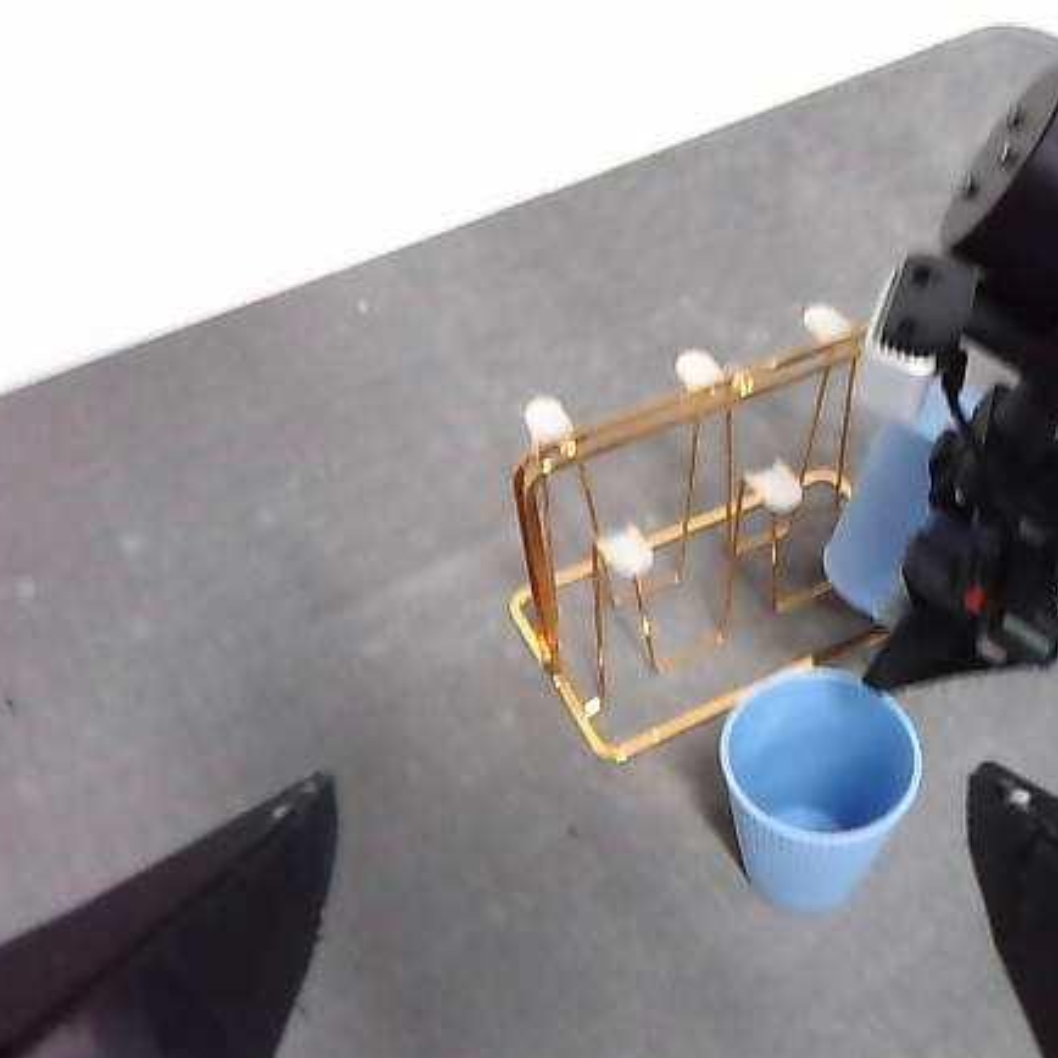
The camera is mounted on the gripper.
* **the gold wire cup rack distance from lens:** 66.9cm
